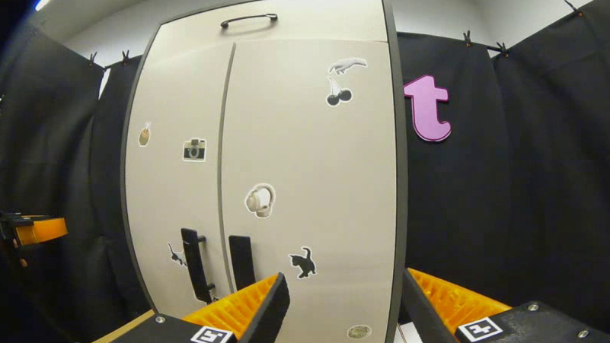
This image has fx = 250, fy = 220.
greater camera distance (the point at (364, 319), the point at (474, 233)):
the point at (474, 233)
farthest of the pale shoe cabinet seen at (306, 184) and the point at (490, 129):
the point at (490, 129)
spatial distance the point at (364, 319) to the pale shoe cabinet seen at (306, 184):
30.2 centimetres
farther object (the point at (333, 87) | the point at (151, 85)):
the point at (151, 85)
the point at (249, 170) camera range:
38.6 centimetres
the point at (490, 129) to the point at (249, 170) dist:
100.5 centimetres
the point at (367, 22) distance from viewpoint:
39.2 centimetres
